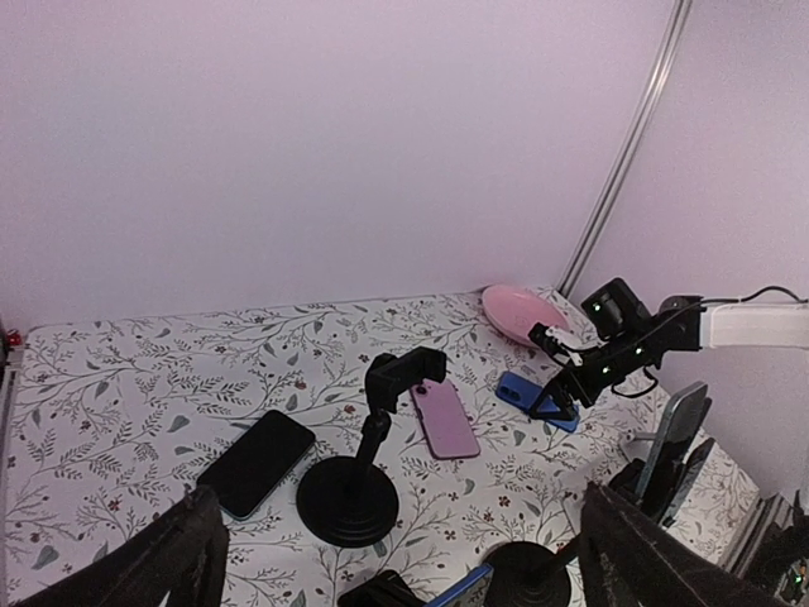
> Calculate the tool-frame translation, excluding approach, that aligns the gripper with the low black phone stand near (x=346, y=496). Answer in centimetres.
5.7 cm left, 28.1 cm down
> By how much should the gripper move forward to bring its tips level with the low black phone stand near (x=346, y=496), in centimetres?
22.6 cm
